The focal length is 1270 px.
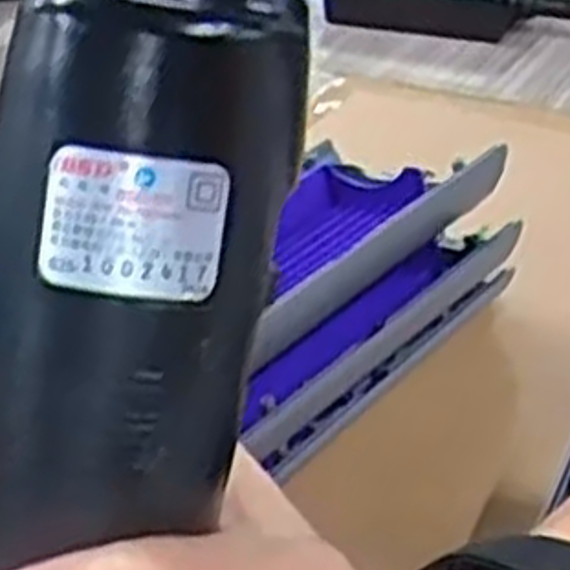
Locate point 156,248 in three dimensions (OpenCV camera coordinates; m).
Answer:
(-0.015, -0.004, 0.147)

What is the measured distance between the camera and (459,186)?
1.498ft

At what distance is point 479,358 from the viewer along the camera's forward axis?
1.691 ft

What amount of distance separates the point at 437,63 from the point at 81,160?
0.67 meters

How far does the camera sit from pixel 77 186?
0.477 feet

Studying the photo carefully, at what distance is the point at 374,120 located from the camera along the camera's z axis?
2.444ft

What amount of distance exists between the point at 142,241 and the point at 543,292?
41.7cm

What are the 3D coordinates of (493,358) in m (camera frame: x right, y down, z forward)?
(0.083, 0.030, 0.513)

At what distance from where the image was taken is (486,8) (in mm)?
811

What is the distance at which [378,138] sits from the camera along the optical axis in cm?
75.0

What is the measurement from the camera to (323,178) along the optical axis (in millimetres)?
500

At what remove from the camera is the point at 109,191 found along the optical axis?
5.70 inches

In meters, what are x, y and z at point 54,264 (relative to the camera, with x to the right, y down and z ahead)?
(-0.027, -0.002, 0.147)

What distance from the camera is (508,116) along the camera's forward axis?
0.72 meters
